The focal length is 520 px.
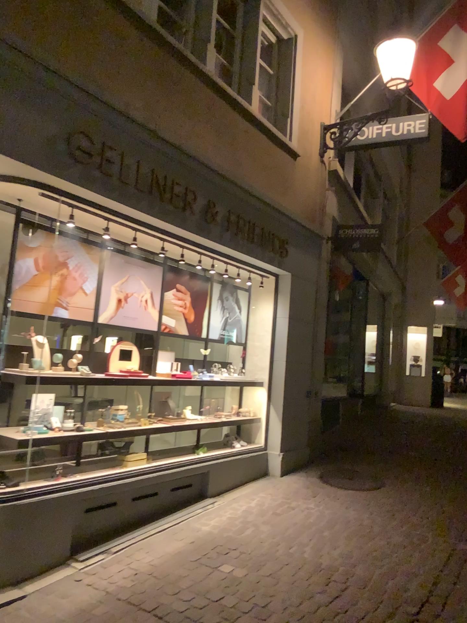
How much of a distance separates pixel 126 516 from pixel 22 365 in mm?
1423

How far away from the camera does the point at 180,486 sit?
14.9ft

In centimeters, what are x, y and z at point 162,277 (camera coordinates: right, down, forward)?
(-66, -26, 492)

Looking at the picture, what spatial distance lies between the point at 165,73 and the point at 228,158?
1058 millimetres

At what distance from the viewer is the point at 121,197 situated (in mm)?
3684

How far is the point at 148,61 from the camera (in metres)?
3.91

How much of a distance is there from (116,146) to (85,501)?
8.20 feet

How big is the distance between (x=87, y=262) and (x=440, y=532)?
3.59 m

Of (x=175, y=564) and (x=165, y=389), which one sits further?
(x=165, y=389)

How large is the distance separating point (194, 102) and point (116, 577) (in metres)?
3.66

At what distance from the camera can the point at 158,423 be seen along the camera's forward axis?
15.1 ft

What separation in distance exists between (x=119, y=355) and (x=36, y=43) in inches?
96.2

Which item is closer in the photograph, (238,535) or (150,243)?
(238,535)

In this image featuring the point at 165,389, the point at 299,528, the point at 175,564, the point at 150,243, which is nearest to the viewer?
the point at 175,564

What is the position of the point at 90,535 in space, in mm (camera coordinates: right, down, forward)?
(-1017, 1644, 3695)

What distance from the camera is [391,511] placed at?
461cm

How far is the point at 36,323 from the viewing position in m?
3.88

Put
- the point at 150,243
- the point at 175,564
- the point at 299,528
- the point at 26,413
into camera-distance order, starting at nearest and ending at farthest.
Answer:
1. the point at 175,564
2. the point at 26,413
3. the point at 299,528
4. the point at 150,243

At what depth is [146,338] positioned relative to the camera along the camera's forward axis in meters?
4.75

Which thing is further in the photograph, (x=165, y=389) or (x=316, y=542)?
(x=165, y=389)

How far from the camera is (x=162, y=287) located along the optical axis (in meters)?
4.90

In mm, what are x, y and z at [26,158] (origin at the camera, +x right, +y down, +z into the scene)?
(-1210, -861, 3045)

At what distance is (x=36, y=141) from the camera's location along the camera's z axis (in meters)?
3.08
